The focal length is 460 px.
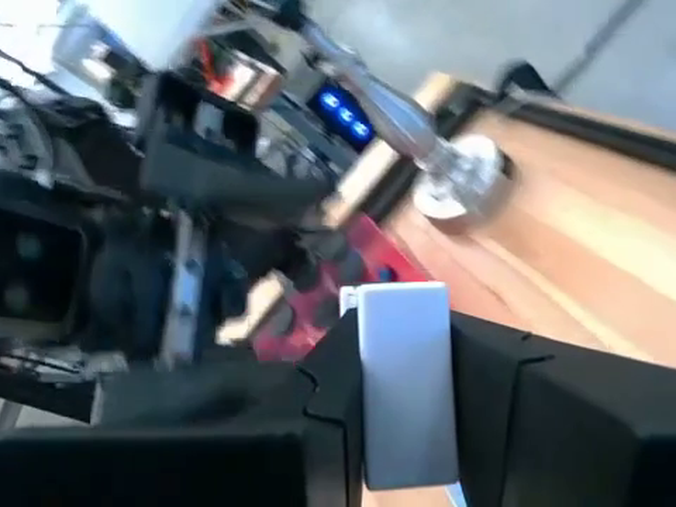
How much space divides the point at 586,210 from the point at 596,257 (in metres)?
0.058

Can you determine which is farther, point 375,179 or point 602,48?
point 602,48

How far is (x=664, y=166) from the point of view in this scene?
1.346ft

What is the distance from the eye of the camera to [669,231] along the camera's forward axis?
0.379 m

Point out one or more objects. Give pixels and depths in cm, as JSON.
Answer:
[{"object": "white flat rectangle", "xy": [402, 369], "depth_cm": 8.2}]

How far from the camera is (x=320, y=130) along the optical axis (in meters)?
2.366

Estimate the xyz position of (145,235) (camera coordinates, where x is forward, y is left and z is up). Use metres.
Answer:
(0.192, 0.079, 0.007)

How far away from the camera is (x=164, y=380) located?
157 millimetres

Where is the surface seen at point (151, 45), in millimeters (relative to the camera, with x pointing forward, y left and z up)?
(372, 150, 167)

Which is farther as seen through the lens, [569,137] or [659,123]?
[659,123]

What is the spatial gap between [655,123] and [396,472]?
5.635 ft

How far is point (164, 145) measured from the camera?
17.8 centimetres

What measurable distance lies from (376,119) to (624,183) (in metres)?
0.261

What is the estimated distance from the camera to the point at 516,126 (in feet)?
1.946

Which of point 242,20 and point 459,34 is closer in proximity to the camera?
point 242,20

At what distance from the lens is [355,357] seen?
0.077 meters

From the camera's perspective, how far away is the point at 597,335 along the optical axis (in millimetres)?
383

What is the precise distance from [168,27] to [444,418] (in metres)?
0.365
